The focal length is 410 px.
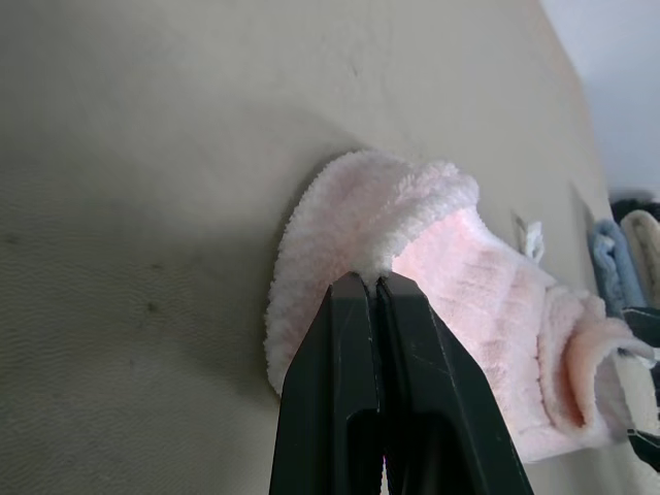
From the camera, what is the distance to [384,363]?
0.226 ft

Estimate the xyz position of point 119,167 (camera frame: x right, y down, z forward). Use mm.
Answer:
(-45, -18, 86)

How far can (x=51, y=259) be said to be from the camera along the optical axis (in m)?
0.075

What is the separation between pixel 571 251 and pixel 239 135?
405 millimetres

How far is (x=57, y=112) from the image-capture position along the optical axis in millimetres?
80

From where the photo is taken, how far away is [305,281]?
0.107 metres

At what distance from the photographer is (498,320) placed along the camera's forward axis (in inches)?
6.41

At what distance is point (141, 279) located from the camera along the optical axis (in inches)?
3.39

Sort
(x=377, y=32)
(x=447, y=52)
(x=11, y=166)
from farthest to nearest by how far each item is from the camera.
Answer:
(x=447, y=52), (x=377, y=32), (x=11, y=166)

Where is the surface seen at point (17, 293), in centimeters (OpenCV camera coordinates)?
(-5.4, 0.8, 7.0)

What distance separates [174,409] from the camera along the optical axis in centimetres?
8.4

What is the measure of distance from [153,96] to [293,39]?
0.221ft

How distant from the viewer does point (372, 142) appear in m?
0.165

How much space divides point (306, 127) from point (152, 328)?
82 millimetres

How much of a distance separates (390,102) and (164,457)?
164 mm

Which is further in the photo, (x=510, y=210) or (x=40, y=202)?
(x=510, y=210)

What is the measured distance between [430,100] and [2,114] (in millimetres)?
196

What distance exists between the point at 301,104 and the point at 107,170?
7.2 centimetres

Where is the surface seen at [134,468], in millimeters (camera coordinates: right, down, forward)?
(-37, 42, 76)

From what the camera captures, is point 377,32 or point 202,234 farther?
point 377,32

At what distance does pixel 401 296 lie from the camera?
0.079 metres

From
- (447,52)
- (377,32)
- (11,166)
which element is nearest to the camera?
(11,166)

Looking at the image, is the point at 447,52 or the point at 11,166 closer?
the point at 11,166
